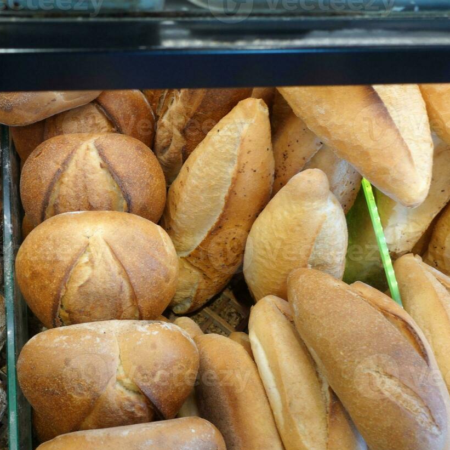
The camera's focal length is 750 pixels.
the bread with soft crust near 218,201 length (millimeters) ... 274
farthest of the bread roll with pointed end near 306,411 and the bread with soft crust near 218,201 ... bread with soft crust
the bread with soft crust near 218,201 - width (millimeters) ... 109
